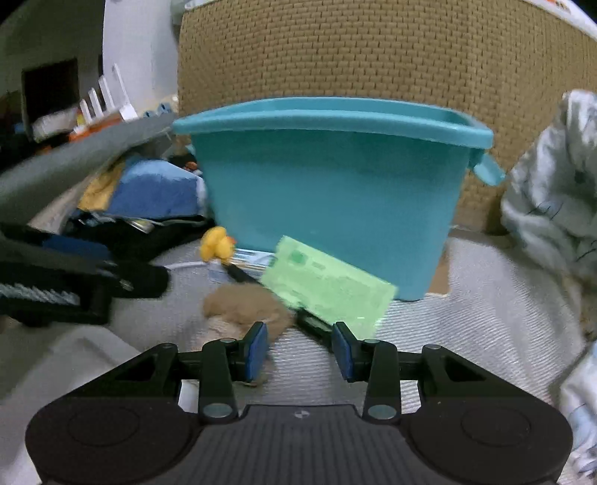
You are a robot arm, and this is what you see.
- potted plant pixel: No potted plant visible.
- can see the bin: YES.
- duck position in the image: (x=218, y=244)
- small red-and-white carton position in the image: No small red-and-white carton visible.
